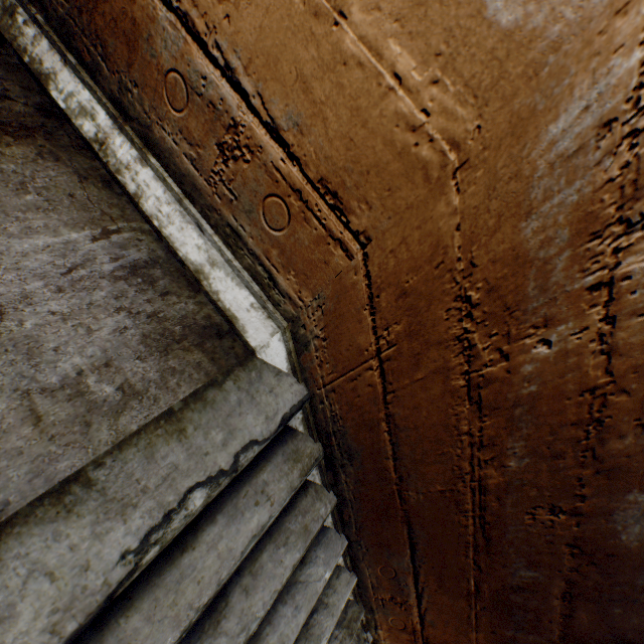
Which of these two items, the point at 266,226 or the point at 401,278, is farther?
the point at 266,226

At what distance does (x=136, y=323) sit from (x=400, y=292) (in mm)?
858

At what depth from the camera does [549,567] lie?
0.99 m

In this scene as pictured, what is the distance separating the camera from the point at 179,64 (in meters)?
0.98

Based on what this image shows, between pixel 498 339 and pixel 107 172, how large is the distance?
152cm

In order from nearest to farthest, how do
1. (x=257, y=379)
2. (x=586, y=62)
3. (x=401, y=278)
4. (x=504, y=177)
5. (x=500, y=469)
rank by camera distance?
(x=586, y=62) < (x=504, y=177) < (x=401, y=278) < (x=500, y=469) < (x=257, y=379)

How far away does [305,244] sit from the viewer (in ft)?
3.27

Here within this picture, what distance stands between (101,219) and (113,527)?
3.29 ft

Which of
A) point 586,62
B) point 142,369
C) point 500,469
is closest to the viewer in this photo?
point 586,62

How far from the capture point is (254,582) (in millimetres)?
1188

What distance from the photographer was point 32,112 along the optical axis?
1233 mm

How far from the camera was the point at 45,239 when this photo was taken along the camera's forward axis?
104 centimetres

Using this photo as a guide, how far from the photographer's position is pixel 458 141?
0.66 meters

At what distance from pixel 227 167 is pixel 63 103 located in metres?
0.83

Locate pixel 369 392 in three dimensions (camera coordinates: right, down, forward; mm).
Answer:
(165, 245, 1112)

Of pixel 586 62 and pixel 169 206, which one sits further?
pixel 169 206

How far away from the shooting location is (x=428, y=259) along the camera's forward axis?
80 centimetres

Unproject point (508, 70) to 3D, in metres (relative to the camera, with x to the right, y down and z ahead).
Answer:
(0.33, -0.45, 0.58)

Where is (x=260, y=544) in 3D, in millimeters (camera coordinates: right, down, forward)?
(-242, 870, 1257)

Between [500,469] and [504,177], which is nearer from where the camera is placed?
[504,177]

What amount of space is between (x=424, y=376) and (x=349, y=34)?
86 cm

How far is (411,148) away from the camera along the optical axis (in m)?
0.72

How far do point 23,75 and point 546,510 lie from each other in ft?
7.91
